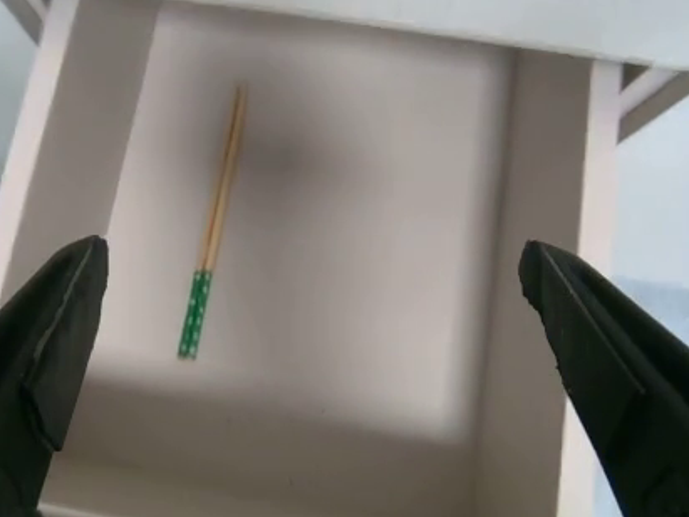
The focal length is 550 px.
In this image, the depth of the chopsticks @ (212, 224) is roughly 47 centimetres.
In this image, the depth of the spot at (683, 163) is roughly 41 centimetres.
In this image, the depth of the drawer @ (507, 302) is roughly 43 centimetres.
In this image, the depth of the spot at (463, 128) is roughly 50 centimetres.
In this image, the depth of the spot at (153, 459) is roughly 42 centimetres.
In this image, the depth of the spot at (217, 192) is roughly 47 centimetres.
